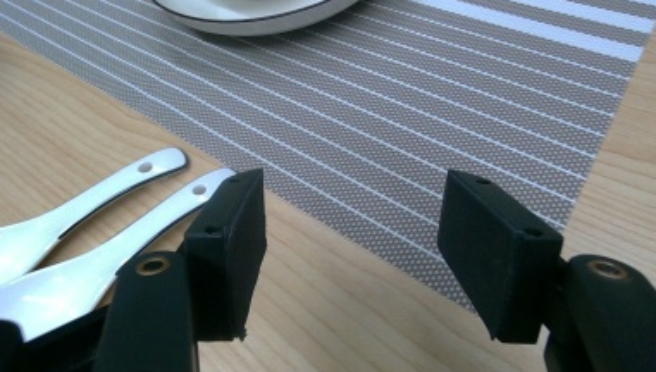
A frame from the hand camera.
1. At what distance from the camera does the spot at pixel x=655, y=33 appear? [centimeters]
About 19.7 centimeters
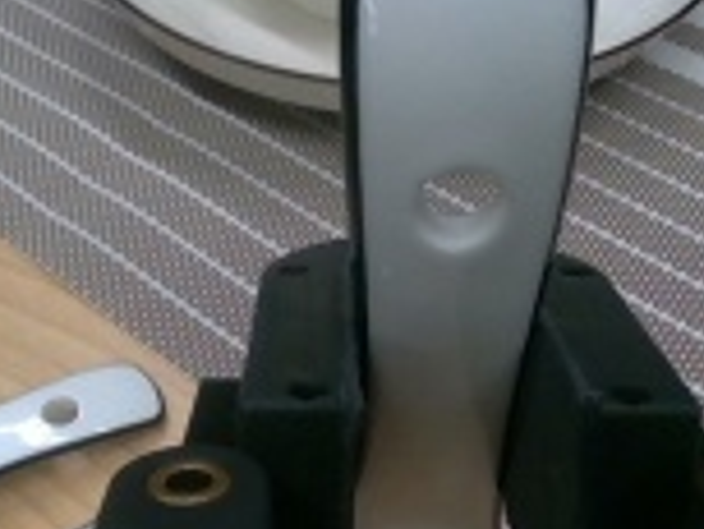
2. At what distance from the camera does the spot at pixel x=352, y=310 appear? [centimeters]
About 9.2 centimeters
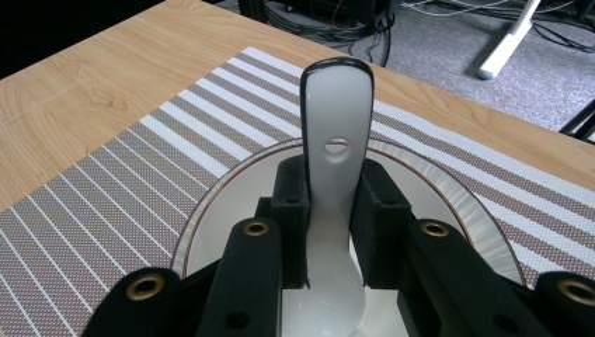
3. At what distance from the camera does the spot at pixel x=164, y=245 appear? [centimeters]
About 20.6 centimeters
